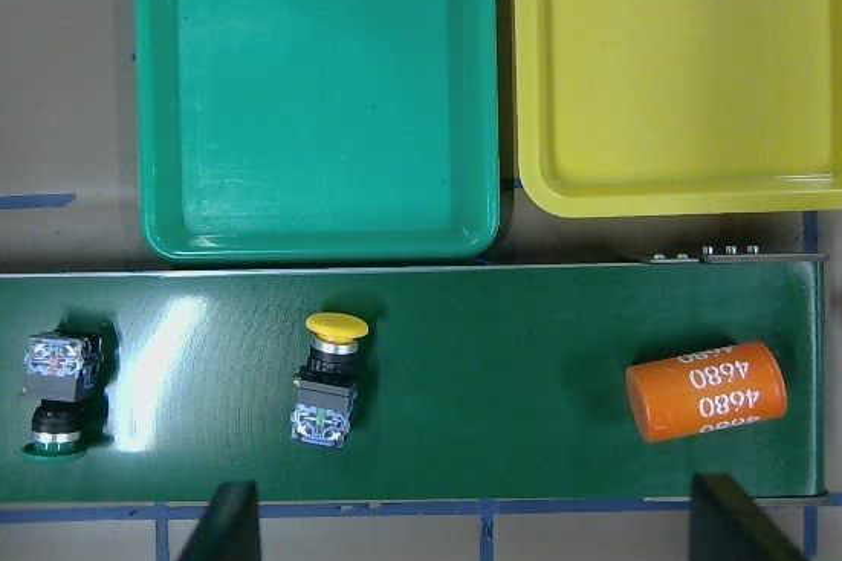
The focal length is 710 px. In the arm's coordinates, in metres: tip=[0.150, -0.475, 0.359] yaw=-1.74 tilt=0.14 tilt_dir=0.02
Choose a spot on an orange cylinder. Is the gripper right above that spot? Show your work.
Orange cylinder: at (722, 389)
Going straight down, the gripper lands at: (451, 340)
Gap right in the picture ≈ 0.163 m
Gap up in the picture ≈ -0.030 m
Picture right, in the arm's axes = (cos(yaw), sin(yaw)) = (cos(-1.74), sin(-1.74)) = (-0.168, -0.986)
Picture up, in the arm's axes = (-sin(yaw), cos(yaw)) = (0.986, -0.168)
Move = gap right × picture right + gap up × picture up = 0.163 × (-0.168, -0.986) + (-0.030) × (0.986, -0.168) = (-0.057, -0.156) m
New position = tip + move = (0.150, -0.475) + (-0.057, -0.156) = (0.093, -0.631) m
Distance to move = √((-0.057)² + (-0.156)²) = 0.166 m
Lined up (within 0.02 m)? 0.166 ≥ 0.02, so no
